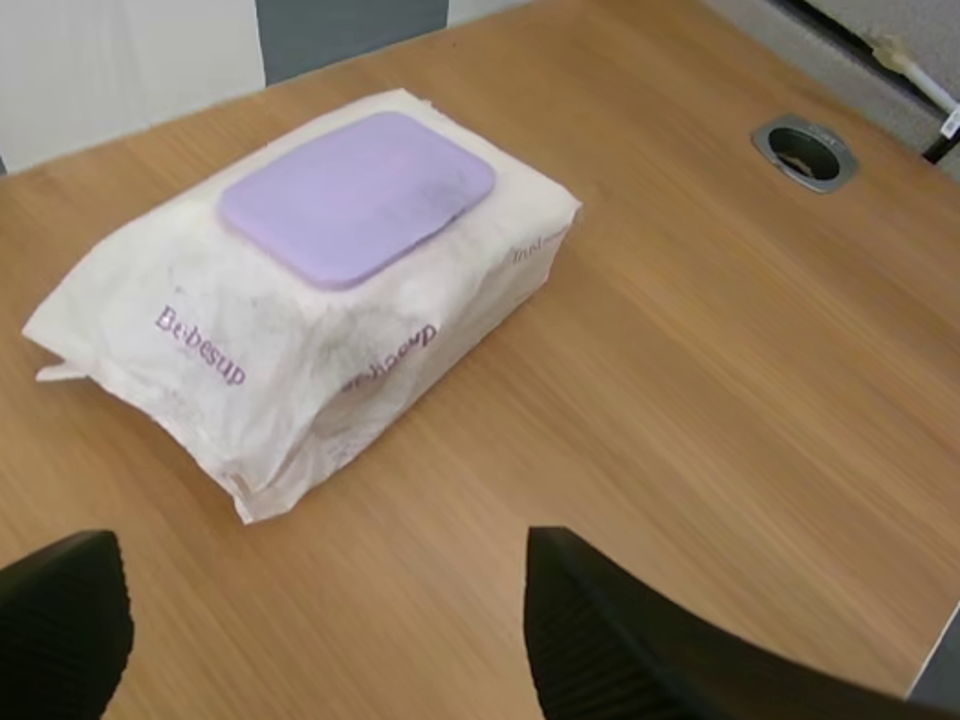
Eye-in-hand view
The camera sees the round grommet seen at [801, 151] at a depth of 50.7 centimetres.
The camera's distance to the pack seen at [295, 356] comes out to 25.0 centimetres.
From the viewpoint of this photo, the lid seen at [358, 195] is 27.7 centimetres away.
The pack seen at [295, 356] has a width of 12.2 centimetres.
